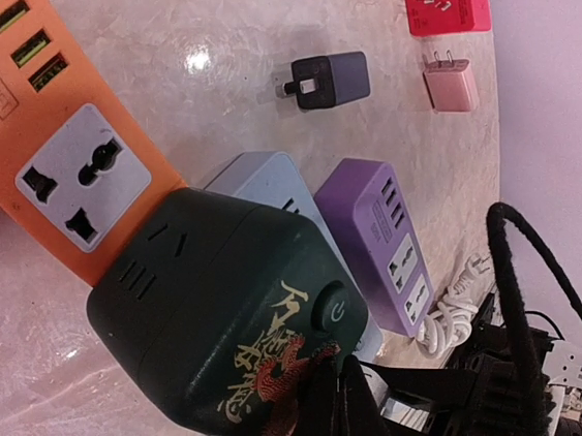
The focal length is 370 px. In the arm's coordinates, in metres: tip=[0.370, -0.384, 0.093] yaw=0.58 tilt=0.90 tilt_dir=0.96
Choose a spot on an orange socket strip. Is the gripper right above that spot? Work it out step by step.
Orange socket strip: pixel (52, 84)
Spot straight below the gripper: (180, 282)
Error right in the image ≈ -0.052 m
Error up in the image ≈ 0.084 m
Image right, in the arm's axes = (cos(yaw), sin(yaw)) = (cos(0.58), sin(0.58)) = (0.836, 0.548)
Image up, in the arm's axes = (-sin(yaw), cos(yaw)) = (-0.548, 0.836)
Move = error right · image right + error up · image up = -0.052 · (0.836, 0.548) + 0.084 · (-0.548, 0.836) = (-0.090, 0.042) m
Target = tip + move = (0.370, -0.384) + (-0.090, 0.042) = (0.280, -0.342) m
Length of the move = √((-0.090)² + 0.042²) = 0.099 m
Lined up (within 0.02 m)? 0.099 ≥ 0.02, so no
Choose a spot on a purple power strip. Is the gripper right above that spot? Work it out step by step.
Purple power strip: pixel (359, 200)
Spot straight below the gripper: (180, 282)
Error right in the image ≈ 0.097 m
Error up in the image ≈ 0.025 m
Image right, in the arm's axes = (cos(yaw), sin(yaw)) = (cos(0.58), sin(0.58)) = (0.836, 0.548)
Image up, in the arm's axes = (-sin(yaw), cos(yaw)) = (-0.548, 0.836)
Move = error right · image right + error up · image up = 0.097 · (0.836, 0.548) + 0.025 · (-0.548, 0.836) = (0.067, 0.074) m
Target = tip + move = (0.370, -0.384) + (0.067, 0.074) = (0.437, -0.310) m
Length of the move = √(0.067² + 0.074²) = 0.100 m
Lined up (within 0.02 m)? 0.100 ≥ 0.02, so no
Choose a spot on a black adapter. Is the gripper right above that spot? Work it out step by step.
Black adapter: pixel (228, 297)
Spot straight below the gripper: (180, 282)
Error right in the image ≈ -0.028 m (measured parallel to the ground, though from here the point appears right of the landing spot)
Error up in the image ≈ 0.033 m (measured parallel to the ground, though from here the point appears below the landing spot)
Image right, in the arm's axes = (cos(yaw), sin(yaw)) = (cos(0.58), sin(0.58)) = (0.836, 0.548)
Image up, in the arm's axes = (-sin(yaw), cos(yaw)) = (-0.548, 0.836)
Move = error right · image right + error up · image up = -0.028 · (0.836, 0.548) + 0.033 · (-0.548, 0.836) = (-0.041, 0.012) m
Target = tip + move = (0.370, -0.384) + (-0.041, 0.012) = (0.329, -0.372) m
Length of the move = √((-0.041)² + 0.012²) = 0.043 m
Lined up (within 0.02 m)? 0.043 ≥ 0.02, so no
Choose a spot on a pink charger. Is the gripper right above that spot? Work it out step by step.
Pink charger: pixel (449, 79)
Spot straight below the gripper: (180, 282)
Error right in the image ≈ 0.243 m
Error up in the image ≈ 0.110 m
Image right, in the arm's axes = (cos(yaw), sin(yaw)) = (cos(0.58), sin(0.58)) = (0.836, 0.548)
Image up, in the arm's axes = (-sin(yaw), cos(yaw)) = (-0.548, 0.836)
Move = error right · image right + error up · image up = 0.243 · (0.836, 0.548) + 0.110 · (-0.548, 0.836) = (0.143, 0.225) m
Target = tip + move = (0.370, -0.384) + (0.143, 0.225) = (0.513, -0.159) m
Length of the move = √(0.143² + 0.225²) = 0.267 m
Lined up (within 0.02 m)? 0.267 ≥ 0.02, so no
